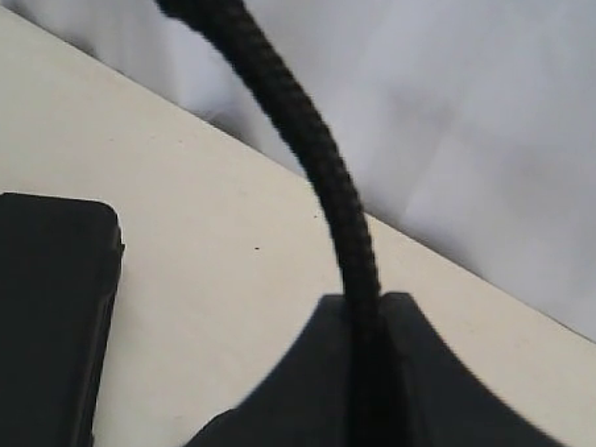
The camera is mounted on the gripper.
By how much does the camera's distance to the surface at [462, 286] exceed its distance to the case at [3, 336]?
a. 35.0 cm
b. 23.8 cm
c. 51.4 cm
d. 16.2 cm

d. 16.2 cm

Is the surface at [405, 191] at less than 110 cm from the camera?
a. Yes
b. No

a. Yes

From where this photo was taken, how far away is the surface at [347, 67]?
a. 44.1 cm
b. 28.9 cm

a. 44.1 cm

